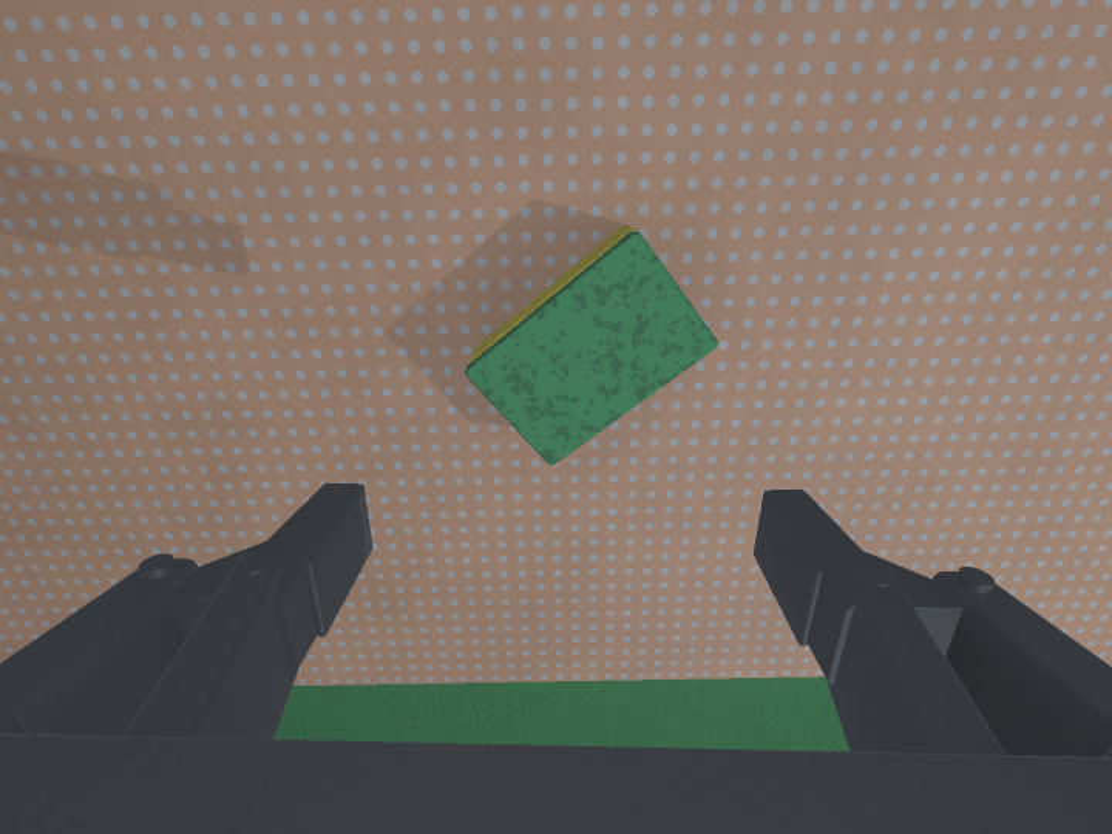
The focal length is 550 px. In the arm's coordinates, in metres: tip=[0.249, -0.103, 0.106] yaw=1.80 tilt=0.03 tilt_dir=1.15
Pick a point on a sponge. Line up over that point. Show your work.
Sponge: at (590, 346)
Going straight down, the gripper lands at: (558, 364)
Gap right in the image ≈ 0.013 m
Gap up in the image ≈ 0.007 m
Image right, in the arm's axes = (cos(yaw), sin(yaw)) = (cos(1.80), sin(1.80)) = (-0.227, 0.974)
Image up, in the arm's axes = (-sin(yaw), cos(yaw)) = (-0.974, -0.227)
Move = gap right × image right + gap up × image up = 0.013 × (-0.227, 0.974) + 0.007 × (-0.974, -0.227) = (-0.010, 0.011) m
Goal = tip + move = (0.249, -0.103) + (-0.010, 0.011) = (0.239, -0.092) m
Length of the move = √((-0.010)² + 0.011²) = 0.015 m
Lined up before the move (within 0.02 m)? 0.015 < 0.02, so yes
